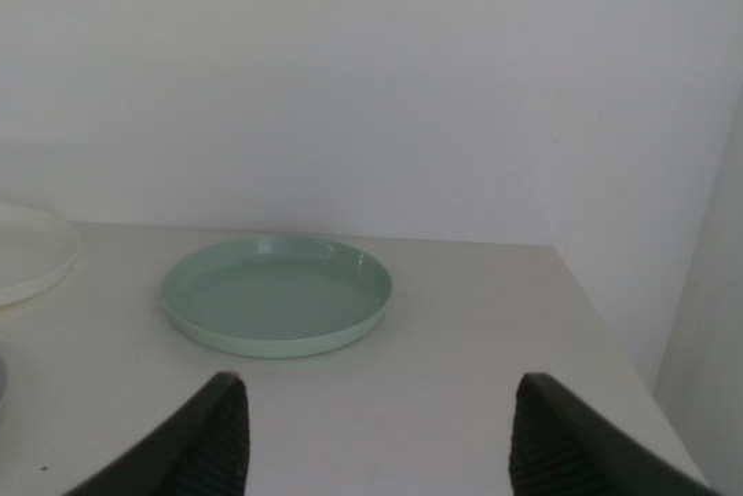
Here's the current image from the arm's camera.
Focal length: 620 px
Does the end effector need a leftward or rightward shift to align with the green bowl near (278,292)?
left

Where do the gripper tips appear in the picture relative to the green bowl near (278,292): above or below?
below

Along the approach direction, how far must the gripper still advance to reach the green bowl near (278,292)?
15.3 inches

